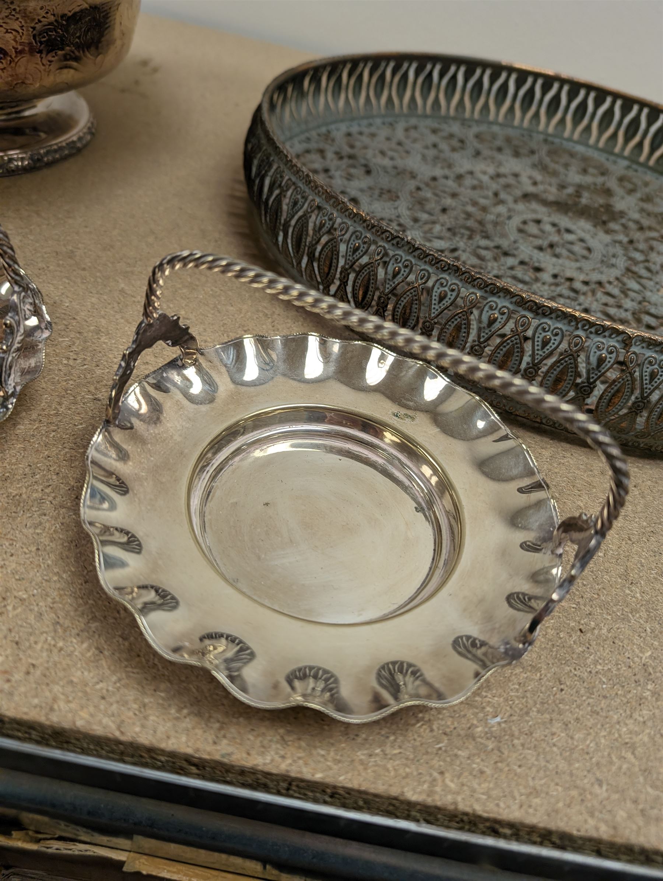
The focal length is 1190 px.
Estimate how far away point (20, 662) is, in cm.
38.9
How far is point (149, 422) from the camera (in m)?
0.433
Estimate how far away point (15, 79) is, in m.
0.527
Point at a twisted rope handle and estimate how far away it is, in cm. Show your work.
Location: (414, 346)
Edge pixels: (153, 276), (625, 487)
Apparent size = √((625 − 153)² + (487 − 276)²) = 517 px
Physical size ≈ 16.0 cm
Distance from the camera = focal length × physical size ÷ apparent size = 1190 × 16.0 ÷ 517 = 36.8 cm
